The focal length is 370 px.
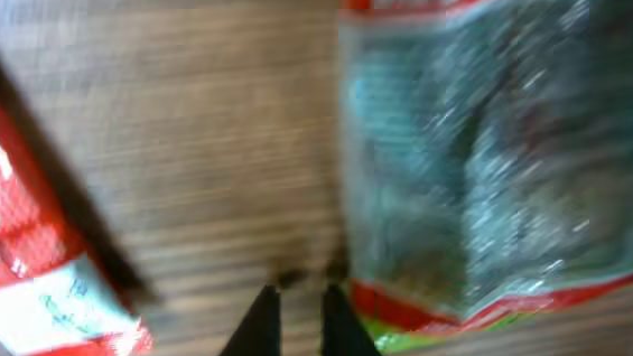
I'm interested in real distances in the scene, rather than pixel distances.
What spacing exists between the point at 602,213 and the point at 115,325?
0.124 meters

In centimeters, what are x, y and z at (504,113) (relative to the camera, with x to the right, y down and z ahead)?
(3.9, -1.3, 7.6)

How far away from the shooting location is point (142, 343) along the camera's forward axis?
0.305 feet

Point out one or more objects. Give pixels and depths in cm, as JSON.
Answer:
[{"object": "packet", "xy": [493, 141], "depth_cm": 7.8}]

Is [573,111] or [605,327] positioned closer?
[573,111]

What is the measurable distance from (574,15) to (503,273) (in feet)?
0.195

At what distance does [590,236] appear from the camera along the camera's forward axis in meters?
0.095

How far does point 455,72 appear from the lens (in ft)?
0.230

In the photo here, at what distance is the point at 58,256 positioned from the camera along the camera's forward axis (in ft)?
0.235

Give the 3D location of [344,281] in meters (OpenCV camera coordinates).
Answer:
(0.008, 0.030, 0.105)

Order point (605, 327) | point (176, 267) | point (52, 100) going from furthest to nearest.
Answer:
point (605, 327) → point (176, 267) → point (52, 100)

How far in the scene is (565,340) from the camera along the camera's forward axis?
5.56 inches

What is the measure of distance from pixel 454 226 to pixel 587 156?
1.39 inches

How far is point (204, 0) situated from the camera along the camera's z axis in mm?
66

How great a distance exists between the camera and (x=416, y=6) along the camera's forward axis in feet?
0.212

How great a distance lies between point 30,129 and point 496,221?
103 mm

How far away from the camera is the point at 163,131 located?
76 millimetres

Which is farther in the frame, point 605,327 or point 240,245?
point 605,327
